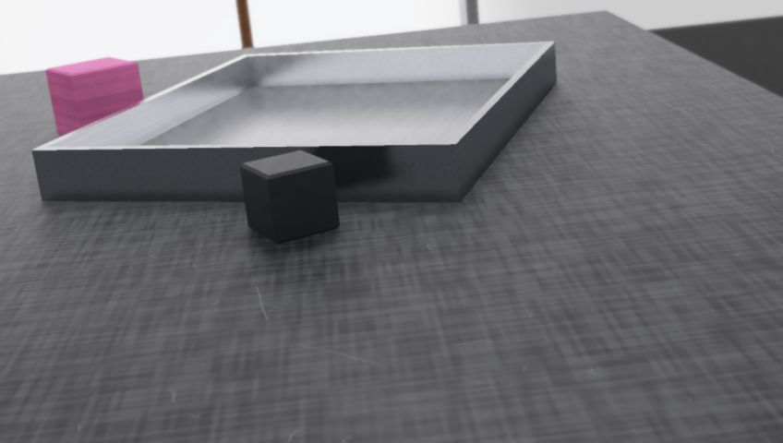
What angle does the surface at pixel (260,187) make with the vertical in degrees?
0
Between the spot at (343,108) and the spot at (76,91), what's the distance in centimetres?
12.7
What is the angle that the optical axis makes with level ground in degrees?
18
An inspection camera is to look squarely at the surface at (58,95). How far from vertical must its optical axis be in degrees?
90
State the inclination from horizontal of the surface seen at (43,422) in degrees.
0
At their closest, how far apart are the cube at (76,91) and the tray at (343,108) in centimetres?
1.7
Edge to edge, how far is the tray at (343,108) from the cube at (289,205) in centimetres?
1.3
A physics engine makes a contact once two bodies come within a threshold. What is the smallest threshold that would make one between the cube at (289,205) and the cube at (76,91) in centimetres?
18.6
